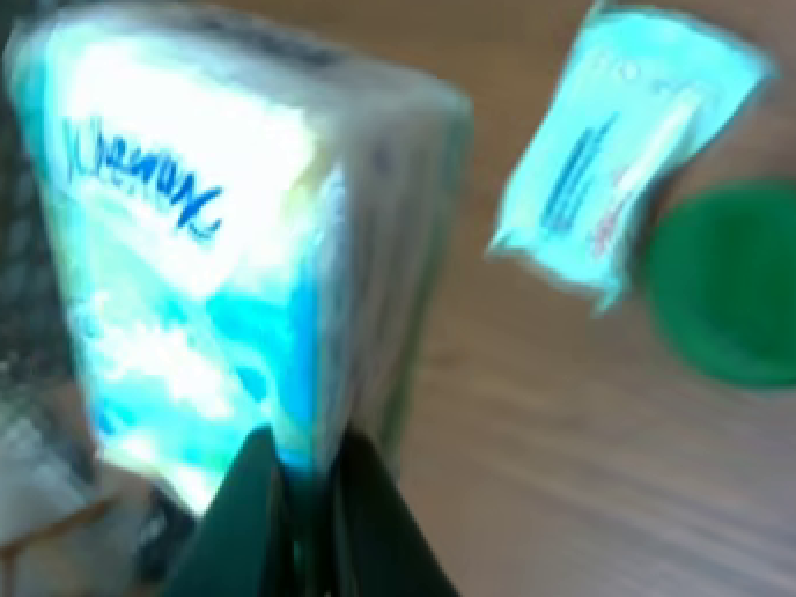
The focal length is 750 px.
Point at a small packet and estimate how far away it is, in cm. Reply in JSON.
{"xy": [662, 75], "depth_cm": 31.1}
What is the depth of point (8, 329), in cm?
57.4
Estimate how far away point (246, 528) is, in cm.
6.8
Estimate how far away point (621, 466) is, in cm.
34.4
